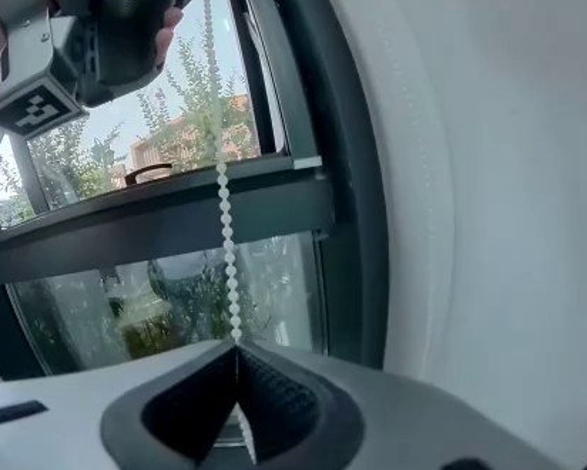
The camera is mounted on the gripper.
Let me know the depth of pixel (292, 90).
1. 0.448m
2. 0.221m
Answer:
2
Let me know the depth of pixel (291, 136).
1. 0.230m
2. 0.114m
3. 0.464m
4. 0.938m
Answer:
1
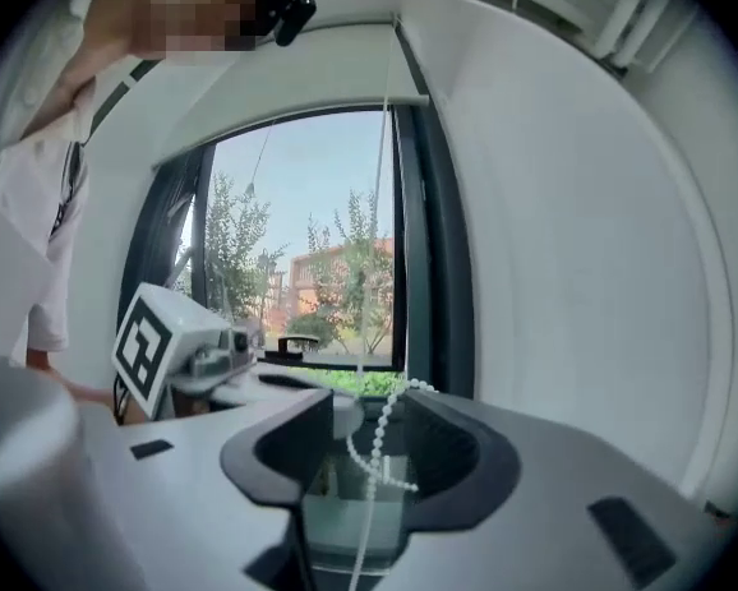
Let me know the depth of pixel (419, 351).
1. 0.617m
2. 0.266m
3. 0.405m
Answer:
2
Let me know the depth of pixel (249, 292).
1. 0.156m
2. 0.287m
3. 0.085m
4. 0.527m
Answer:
4
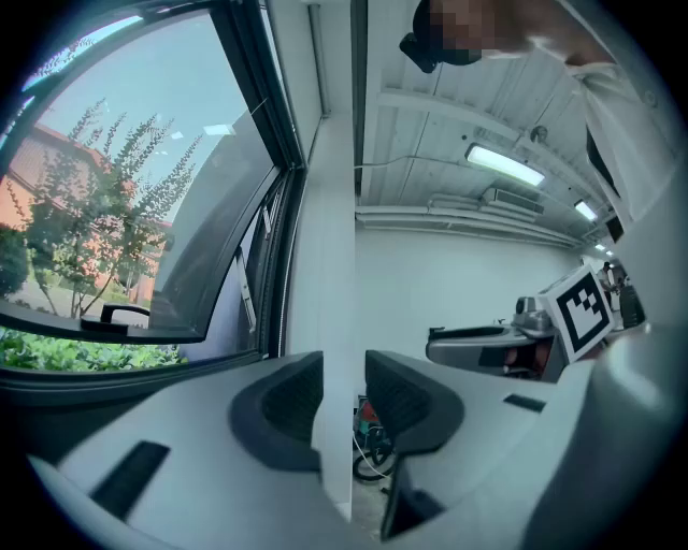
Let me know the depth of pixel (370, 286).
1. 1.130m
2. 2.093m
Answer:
2
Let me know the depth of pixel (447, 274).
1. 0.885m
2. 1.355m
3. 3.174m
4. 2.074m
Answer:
4
